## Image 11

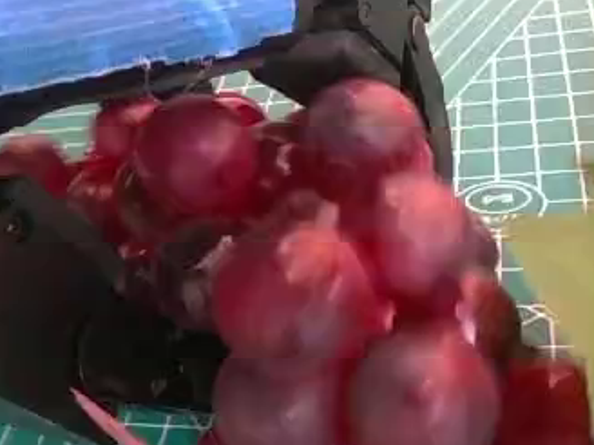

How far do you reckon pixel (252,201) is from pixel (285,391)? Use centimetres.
about 3.2 centimetres
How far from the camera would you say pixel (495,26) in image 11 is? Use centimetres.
about 22.0 centimetres
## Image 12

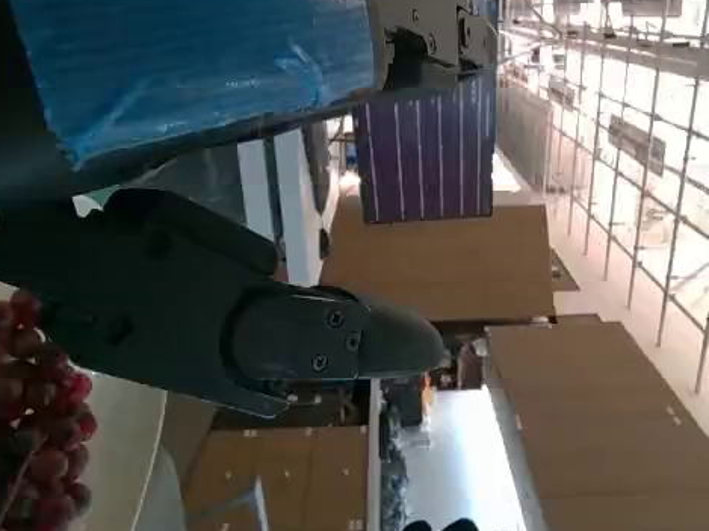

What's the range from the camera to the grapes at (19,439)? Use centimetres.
about 33.0 centimetres
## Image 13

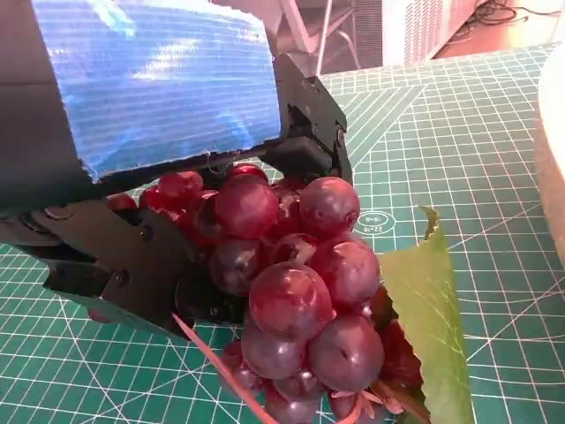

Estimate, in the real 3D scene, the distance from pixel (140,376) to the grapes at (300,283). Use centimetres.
about 9.7 centimetres
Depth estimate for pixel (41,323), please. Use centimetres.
about 16.9 centimetres
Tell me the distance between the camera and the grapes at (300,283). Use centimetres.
about 8.1 centimetres
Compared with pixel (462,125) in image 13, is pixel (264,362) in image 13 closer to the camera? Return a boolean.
true
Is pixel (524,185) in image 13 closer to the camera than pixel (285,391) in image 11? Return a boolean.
false
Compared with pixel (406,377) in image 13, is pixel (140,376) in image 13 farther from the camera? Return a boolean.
true
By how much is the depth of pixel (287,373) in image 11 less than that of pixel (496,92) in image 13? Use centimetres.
15.4 centimetres
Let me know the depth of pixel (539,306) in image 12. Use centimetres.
about 246.7 centimetres
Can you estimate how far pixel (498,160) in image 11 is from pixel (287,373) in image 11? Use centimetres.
about 11.6 centimetres
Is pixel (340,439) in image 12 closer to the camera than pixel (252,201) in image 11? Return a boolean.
false
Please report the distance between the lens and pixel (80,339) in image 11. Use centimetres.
about 8.9 centimetres
